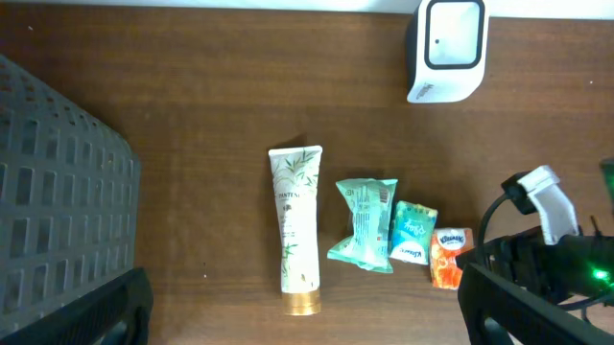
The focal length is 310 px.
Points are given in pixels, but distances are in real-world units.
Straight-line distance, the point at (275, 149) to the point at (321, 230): 132 millimeters.
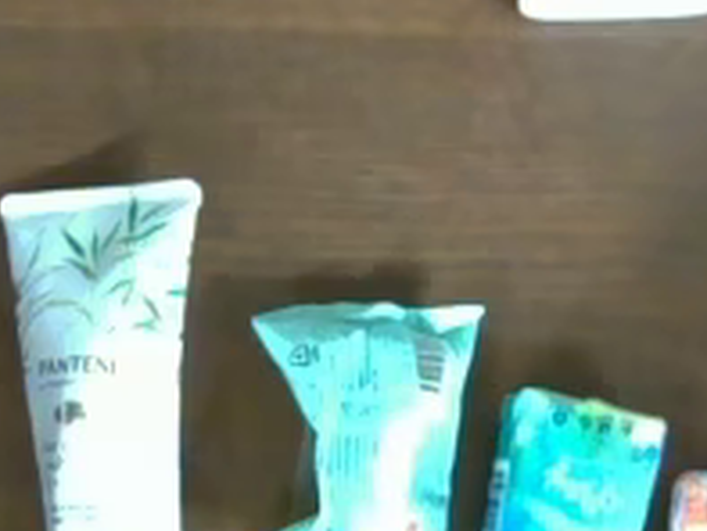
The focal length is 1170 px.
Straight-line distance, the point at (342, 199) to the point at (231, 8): 86 millimeters.
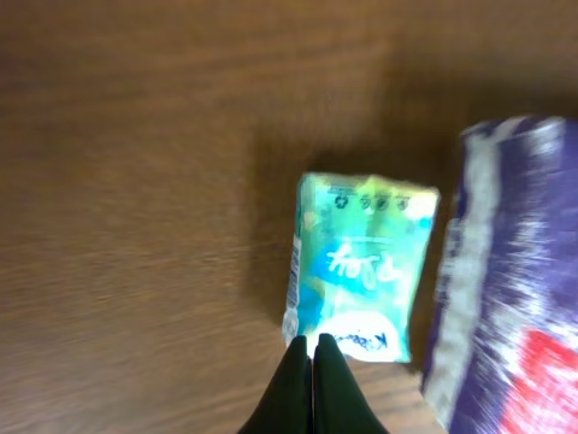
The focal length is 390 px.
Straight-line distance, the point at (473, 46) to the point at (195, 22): 120 millimeters.
